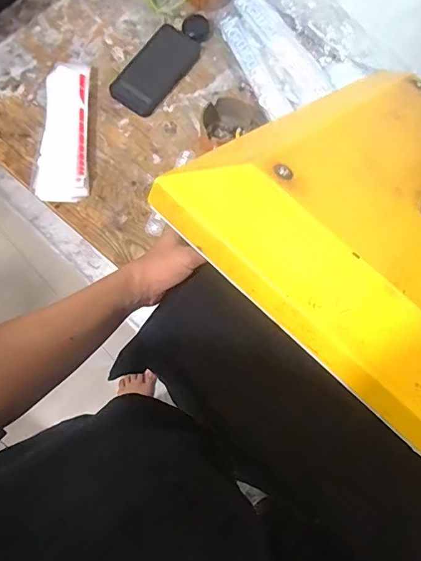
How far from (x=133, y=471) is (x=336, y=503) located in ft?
0.964

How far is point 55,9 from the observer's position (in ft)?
2.807

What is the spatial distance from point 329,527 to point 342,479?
2.69 inches

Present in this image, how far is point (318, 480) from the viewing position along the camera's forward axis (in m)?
0.614

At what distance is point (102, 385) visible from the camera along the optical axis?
650mm

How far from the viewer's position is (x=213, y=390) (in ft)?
2.161

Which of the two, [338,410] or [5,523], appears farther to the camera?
[338,410]

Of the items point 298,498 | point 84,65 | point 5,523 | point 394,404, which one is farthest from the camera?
point 84,65

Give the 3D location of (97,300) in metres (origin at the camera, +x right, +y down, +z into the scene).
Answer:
(-0.118, 0.022, 0.472)

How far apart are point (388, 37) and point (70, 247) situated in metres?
1.049

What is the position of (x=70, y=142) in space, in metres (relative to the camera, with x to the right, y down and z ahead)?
(-0.220, -0.215, 0.737)

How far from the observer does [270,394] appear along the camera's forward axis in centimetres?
65.4

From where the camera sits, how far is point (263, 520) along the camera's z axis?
0.604 meters

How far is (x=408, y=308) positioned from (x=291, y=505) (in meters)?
0.463

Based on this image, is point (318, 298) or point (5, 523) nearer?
point (318, 298)

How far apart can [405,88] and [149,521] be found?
0.611 meters

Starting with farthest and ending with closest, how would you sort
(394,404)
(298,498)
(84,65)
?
(84,65), (298,498), (394,404)

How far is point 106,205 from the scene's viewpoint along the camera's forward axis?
2.360 feet

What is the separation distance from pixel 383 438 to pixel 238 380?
22.1 cm

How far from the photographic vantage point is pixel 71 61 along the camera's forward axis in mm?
820

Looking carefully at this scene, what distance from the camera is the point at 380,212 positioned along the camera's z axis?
11.93 inches

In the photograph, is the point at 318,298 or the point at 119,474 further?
the point at 119,474

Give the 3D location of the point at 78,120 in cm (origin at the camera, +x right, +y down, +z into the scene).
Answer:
(-21.2, -25.3, 75.7)
